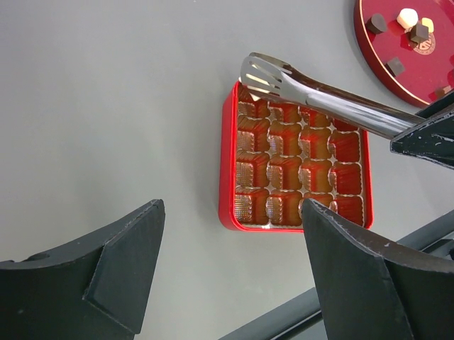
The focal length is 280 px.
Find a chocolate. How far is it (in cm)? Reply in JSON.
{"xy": [376, 25], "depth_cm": 45.7}
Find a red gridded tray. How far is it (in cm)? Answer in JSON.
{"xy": [286, 155], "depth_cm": 37.2}
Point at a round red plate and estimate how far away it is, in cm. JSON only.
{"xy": [428, 61], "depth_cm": 50.0}
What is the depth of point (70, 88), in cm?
32.5
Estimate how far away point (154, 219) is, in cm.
13.1
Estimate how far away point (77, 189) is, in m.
0.31
